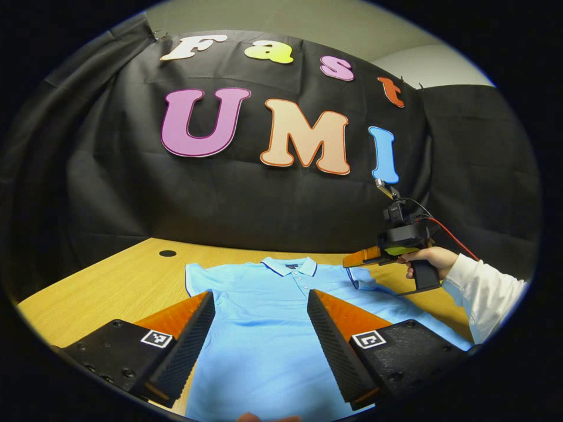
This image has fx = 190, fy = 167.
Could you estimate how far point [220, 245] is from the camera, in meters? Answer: 0.610 meters, roughly.
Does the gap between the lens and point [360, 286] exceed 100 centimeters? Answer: Nope.
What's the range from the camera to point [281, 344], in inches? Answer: 7.5 inches from the camera.
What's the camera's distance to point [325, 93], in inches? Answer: Depth: 24.1 inches.
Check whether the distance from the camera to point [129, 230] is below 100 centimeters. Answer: Yep.
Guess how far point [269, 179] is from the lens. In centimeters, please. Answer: Its depth is about 60.7 centimeters.
